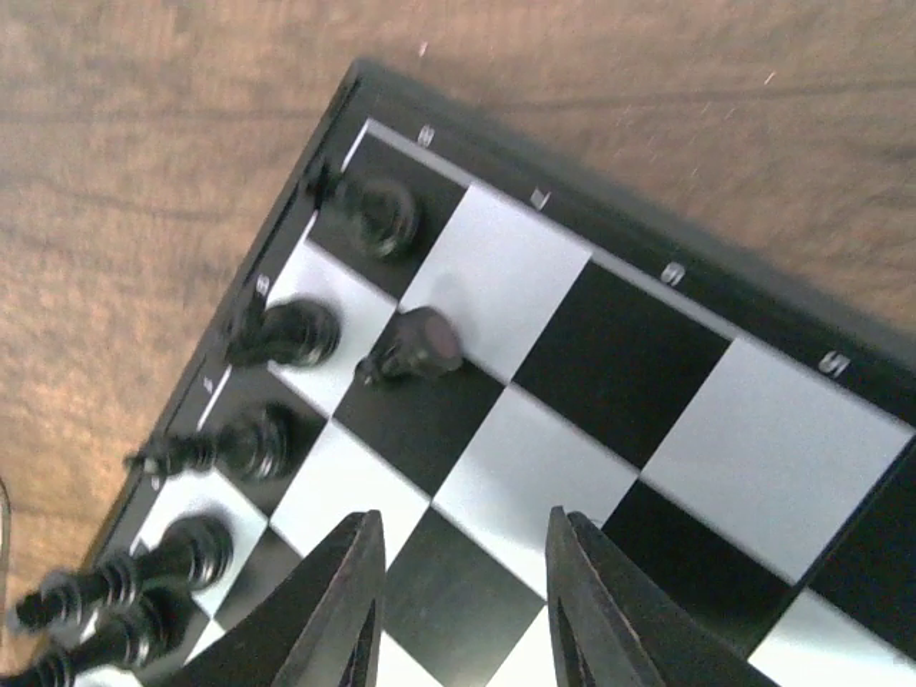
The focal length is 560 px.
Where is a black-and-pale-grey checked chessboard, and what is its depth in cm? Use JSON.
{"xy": [726, 442], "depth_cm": 10.3}
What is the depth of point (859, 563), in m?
0.095
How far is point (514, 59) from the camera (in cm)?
14.0
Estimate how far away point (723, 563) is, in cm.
10.2
